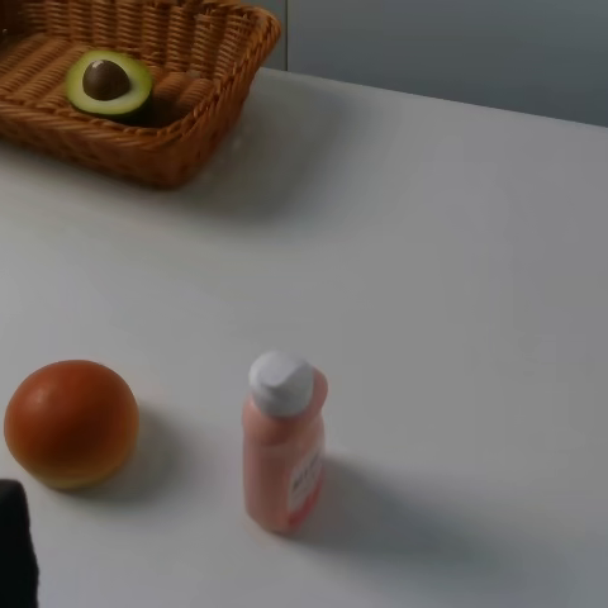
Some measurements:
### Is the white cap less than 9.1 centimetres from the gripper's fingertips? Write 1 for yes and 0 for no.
0

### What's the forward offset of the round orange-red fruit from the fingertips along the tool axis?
22.4 centimetres.

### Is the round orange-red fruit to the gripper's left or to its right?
Left.

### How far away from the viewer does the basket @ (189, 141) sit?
52.2 centimetres.

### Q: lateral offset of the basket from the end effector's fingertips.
7.8 centimetres to the left.

